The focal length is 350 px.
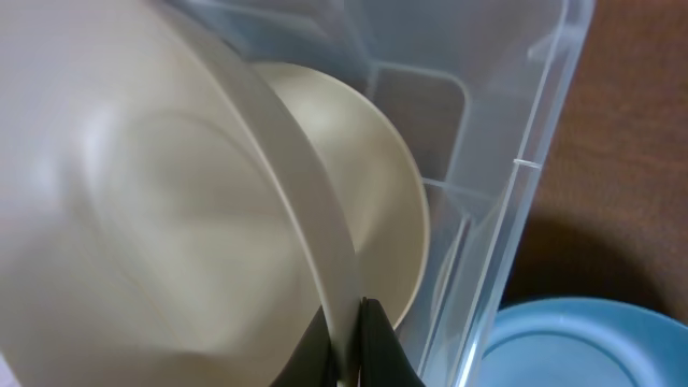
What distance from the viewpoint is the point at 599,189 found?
0.750ft

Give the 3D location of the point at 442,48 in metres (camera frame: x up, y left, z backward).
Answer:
(0.101, -0.071, -0.244)

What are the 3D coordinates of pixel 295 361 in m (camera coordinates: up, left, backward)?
(-0.031, 0.008, -0.063)

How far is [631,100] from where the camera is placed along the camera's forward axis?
0.221 m

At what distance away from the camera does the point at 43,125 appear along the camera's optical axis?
0.401ft

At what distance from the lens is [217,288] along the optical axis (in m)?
0.137

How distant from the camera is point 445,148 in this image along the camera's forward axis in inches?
9.77

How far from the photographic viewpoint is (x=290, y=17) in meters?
0.266

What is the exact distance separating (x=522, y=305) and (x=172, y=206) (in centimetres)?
21.8

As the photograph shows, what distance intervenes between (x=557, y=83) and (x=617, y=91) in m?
0.036

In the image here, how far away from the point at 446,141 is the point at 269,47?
153 millimetres

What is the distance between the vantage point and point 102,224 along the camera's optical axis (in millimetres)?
141

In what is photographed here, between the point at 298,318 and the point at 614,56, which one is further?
the point at 614,56

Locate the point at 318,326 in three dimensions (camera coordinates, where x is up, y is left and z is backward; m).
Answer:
(-0.029, 0.005, -0.076)

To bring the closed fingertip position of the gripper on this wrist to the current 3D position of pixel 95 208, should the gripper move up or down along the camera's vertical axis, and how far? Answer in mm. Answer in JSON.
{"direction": "up", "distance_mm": 29}

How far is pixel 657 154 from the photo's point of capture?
0.220 metres

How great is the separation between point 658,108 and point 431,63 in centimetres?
14.4

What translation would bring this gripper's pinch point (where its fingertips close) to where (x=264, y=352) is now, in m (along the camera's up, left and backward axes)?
(-0.028, 0.030, -0.042)

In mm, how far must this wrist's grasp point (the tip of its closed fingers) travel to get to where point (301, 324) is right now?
38

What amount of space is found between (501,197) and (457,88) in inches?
3.23

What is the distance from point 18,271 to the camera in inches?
5.38

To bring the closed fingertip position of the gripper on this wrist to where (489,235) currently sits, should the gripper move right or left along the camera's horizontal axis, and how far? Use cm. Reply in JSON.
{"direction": "right", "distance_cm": 10.5}

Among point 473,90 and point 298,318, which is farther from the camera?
point 473,90

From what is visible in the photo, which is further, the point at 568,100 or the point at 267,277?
the point at 568,100

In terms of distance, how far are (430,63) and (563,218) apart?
0.140m
